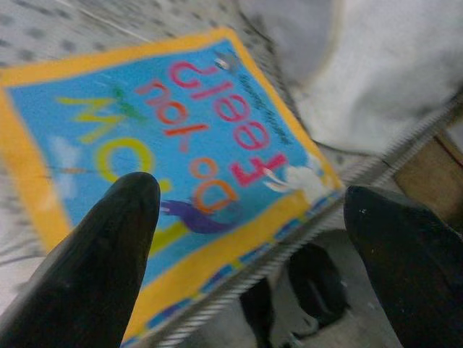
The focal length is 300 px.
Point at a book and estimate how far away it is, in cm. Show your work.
Pixel: (218, 138)
Endpoints: (37, 232), (260, 71)
Size in the image = √((260 − 37)² + (232 − 71)²) = 275 px
Physical size ≈ 18.0 cm
Depth = focal length × physical size / size in the image = 300 × 18.0 / 275 = 19.6 cm
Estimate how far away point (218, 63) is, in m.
0.22
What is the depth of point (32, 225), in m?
0.14
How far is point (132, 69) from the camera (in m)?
0.19
